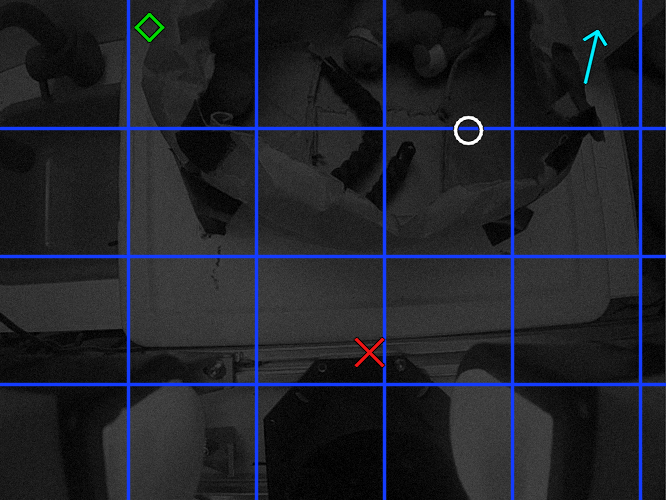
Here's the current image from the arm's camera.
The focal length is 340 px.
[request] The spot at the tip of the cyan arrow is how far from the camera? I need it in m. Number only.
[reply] 0.239
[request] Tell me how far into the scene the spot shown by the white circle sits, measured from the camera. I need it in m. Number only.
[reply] 0.274
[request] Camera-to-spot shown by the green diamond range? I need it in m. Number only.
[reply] 0.305
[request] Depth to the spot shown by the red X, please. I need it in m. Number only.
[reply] 0.274
